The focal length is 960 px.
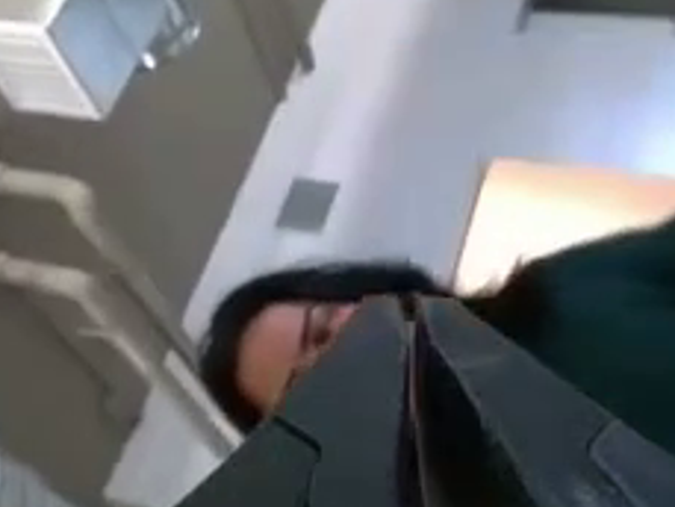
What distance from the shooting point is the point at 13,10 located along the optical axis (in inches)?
92.81

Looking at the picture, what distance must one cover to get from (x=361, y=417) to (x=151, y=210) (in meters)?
3.475

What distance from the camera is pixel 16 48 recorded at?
238.0 centimetres

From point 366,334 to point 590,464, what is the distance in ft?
0.097

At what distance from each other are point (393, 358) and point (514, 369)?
0.011 meters

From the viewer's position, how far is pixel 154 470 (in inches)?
134.53

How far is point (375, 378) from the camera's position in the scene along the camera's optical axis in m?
0.084

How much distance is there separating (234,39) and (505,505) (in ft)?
12.591

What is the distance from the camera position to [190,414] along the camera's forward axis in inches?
123.17

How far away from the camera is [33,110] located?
9.358ft

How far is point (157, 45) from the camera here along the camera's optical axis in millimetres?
2711

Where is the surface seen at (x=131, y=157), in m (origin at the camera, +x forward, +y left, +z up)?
(3.331, 0.717, 0.337)

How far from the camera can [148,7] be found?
263.3cm

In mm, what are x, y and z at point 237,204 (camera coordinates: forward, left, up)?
(3936, 409, 204)

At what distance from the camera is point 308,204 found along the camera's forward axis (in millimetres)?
3836

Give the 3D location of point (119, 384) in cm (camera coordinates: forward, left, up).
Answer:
(340.4, 76.4, -45.5)
